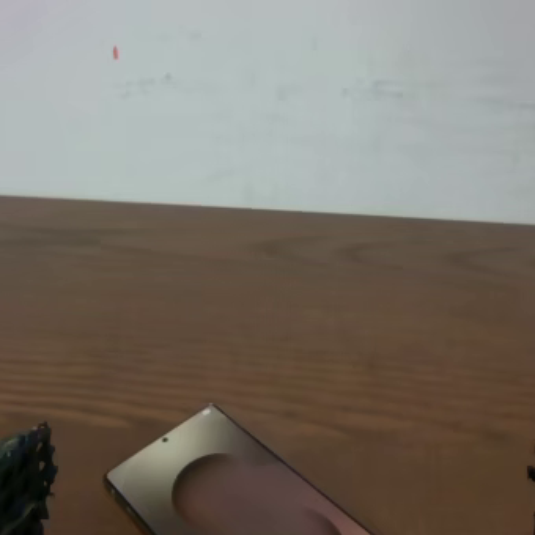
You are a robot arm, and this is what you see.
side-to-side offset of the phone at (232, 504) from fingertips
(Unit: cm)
3.8 left
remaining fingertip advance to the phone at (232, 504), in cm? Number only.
11.7
